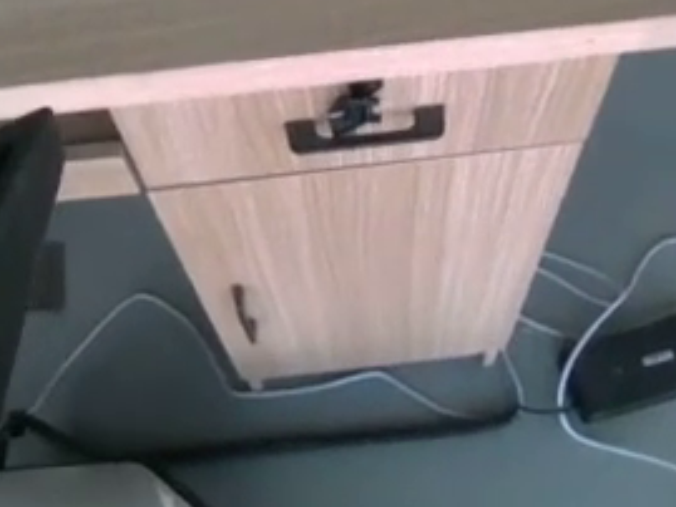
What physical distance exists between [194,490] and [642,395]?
58.4cm

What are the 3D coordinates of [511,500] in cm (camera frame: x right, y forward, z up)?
(21.4, 104.9, -30.5)

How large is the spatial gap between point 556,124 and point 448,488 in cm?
62.2

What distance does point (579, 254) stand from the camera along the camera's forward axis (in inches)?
47.00

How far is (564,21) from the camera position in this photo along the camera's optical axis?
1.508 ft

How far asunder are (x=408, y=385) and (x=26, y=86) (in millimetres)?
764

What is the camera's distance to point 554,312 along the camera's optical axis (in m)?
1.16

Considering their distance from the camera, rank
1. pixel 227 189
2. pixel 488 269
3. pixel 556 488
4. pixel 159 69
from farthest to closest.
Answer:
pixel 556 488 > pixel 488 269 > pixel 227 189 > pixel 159 69

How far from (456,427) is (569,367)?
0.17 meters

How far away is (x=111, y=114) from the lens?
0.51 metres

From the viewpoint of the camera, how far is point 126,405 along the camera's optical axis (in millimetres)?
1101

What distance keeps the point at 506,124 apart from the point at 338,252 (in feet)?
0.70

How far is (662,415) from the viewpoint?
3.588 ft

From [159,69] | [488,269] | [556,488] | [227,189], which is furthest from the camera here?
[556,488]

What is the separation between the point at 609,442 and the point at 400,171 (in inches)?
25.14

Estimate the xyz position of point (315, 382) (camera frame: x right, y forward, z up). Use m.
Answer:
(-0.032, 1.115, -0.171)

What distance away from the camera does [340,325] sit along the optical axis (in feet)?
2.87

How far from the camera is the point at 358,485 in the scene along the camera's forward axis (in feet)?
3.48

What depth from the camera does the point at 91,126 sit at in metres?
0.54

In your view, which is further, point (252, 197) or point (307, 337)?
point (307, 337)

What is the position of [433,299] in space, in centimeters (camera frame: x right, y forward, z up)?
(9.5, 83.5, -4.5)

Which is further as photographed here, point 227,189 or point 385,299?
point 385,299

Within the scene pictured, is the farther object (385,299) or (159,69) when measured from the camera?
(385,299)
